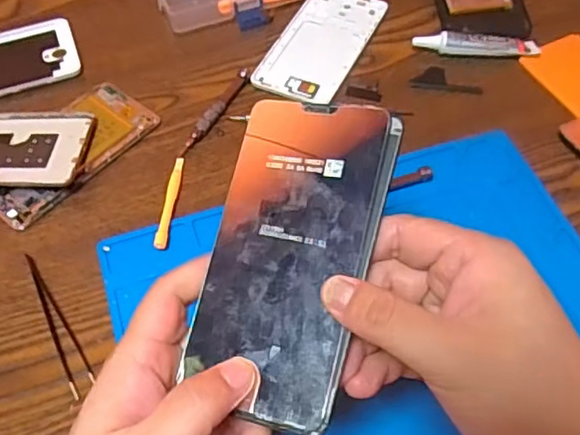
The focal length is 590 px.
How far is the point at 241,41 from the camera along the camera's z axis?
0.550 metres

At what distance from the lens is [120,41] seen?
54.9cm

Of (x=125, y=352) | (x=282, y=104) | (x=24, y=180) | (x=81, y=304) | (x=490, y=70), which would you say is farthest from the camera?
(x=490, y=70)

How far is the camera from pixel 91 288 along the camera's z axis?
40.4 cm

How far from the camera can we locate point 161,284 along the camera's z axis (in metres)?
0.274

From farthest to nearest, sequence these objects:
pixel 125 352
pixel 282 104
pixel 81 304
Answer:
pixel 81 304 → pixel 282 104 → pixel 125 352

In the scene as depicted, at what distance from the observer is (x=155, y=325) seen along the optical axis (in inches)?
10.31

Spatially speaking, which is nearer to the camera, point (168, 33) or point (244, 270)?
point (244, 270)

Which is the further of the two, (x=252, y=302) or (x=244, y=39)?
(x=244, y=39)

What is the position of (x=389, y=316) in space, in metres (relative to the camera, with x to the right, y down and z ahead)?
(0.039, 0.039, 0.233)

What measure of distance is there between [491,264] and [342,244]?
2.50 inches

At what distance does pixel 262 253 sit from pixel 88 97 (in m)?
0.291

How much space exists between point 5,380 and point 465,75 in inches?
16.69

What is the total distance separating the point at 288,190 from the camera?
283mm

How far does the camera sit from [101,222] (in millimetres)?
438

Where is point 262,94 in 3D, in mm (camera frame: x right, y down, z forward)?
(-23, -102, 507)

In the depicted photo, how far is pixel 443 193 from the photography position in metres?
0.445

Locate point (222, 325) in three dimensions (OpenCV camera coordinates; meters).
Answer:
(-0.031, 0.049, 0.267)

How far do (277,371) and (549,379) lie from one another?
10.8 cm

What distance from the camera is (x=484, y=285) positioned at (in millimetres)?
236

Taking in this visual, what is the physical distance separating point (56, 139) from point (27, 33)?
14.9 cm

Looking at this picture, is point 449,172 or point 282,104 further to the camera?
point 449,172

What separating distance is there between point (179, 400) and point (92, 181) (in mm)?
268
